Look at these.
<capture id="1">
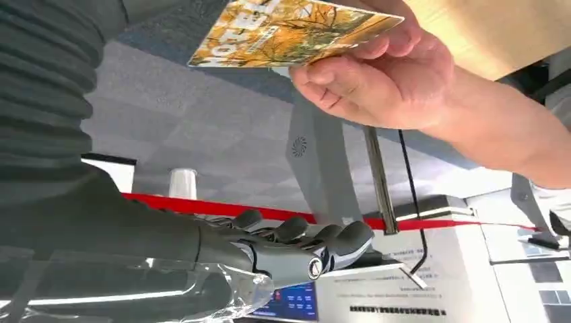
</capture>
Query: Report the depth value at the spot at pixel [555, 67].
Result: about 73.7 centimeters
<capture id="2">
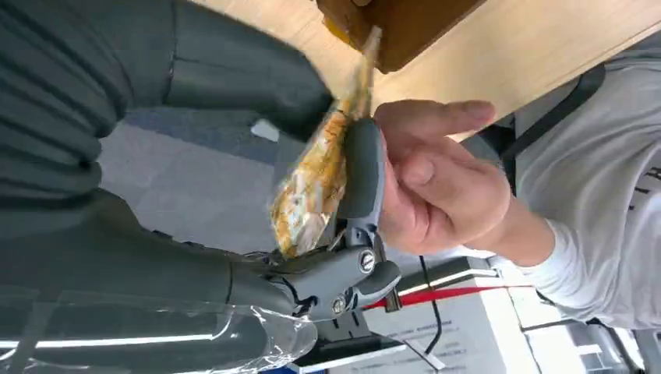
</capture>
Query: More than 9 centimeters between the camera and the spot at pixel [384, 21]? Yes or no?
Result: yes
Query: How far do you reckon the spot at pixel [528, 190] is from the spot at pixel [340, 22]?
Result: about 75.8 centimeters
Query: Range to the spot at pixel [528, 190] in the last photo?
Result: about 78.8 centimeters
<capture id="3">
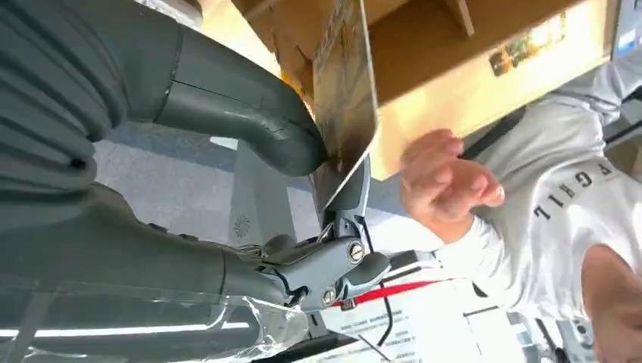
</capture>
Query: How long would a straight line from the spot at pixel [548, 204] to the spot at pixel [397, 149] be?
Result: about 39.5 centimeters
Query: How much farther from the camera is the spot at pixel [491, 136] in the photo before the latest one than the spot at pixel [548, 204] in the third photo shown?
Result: 18.6 centimeters
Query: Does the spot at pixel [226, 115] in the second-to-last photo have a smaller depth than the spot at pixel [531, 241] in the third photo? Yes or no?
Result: no
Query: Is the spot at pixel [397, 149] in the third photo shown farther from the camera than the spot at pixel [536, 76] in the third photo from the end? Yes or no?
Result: no
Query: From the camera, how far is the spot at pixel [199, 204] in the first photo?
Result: about 84.3 centimeters
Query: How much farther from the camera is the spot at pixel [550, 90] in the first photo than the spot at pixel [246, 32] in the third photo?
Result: 42.5 centimeters
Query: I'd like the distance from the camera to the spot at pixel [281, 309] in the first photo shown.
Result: about 581.0 centimeters
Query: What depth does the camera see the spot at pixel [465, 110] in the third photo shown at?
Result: about 52.5 centimeters
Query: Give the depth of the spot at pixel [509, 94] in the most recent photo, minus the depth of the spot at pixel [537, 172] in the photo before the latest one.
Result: -24.8 centimeters
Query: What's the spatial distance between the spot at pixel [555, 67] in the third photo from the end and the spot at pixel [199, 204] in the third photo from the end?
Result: about 101.0 centimeters
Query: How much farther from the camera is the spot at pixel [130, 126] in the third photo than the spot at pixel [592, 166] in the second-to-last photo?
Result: 74.5 centimeters
